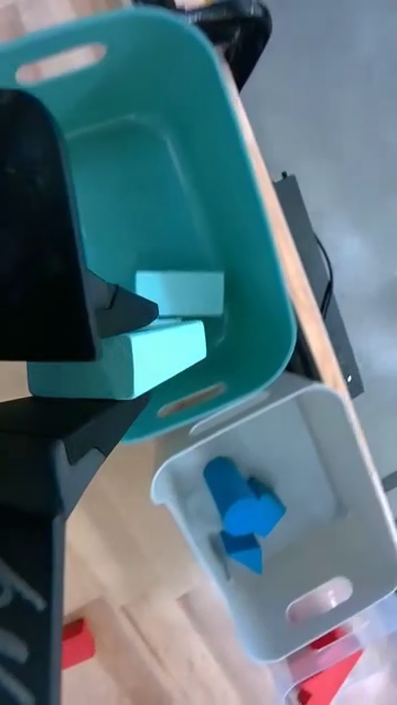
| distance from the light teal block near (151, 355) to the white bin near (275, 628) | 301 millimetres |
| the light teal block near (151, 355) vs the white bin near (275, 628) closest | the light teal block |
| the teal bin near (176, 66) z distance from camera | 191 millimetres |
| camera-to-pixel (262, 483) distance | 317 millimetres |
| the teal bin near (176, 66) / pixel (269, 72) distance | 1078 millimetres |
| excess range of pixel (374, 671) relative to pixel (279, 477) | 71 millimetres |
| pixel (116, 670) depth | 337 millimetres |
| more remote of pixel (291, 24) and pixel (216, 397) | pixel (291, 24) |
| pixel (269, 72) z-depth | 1017 millimetres |
